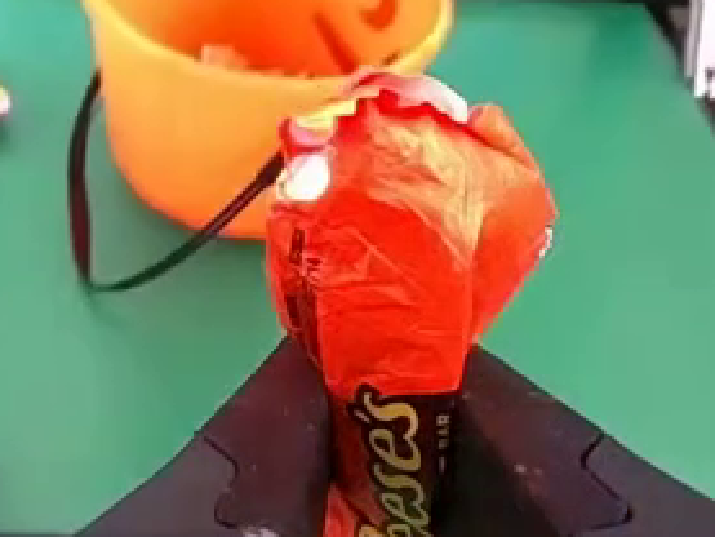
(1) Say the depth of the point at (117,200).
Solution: Roughly 45.6 cm
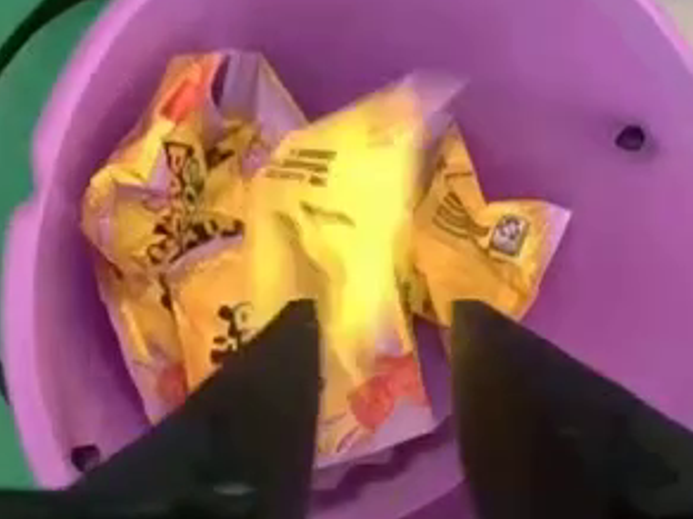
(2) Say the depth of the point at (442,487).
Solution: Roughly 24.5 cm
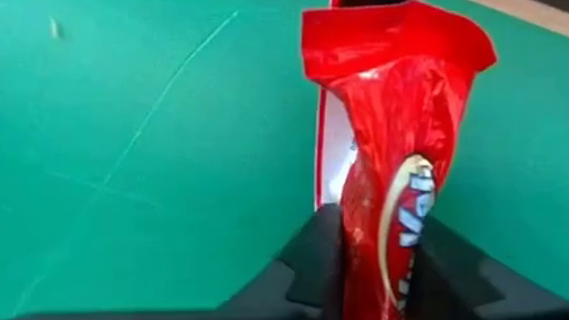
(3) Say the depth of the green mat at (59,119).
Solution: Roughly 12.1 cm
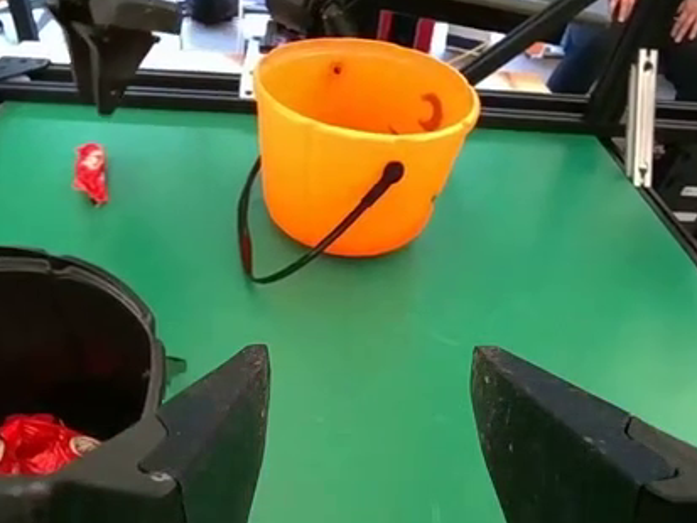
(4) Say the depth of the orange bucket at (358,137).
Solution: Roughly 36.9 cm
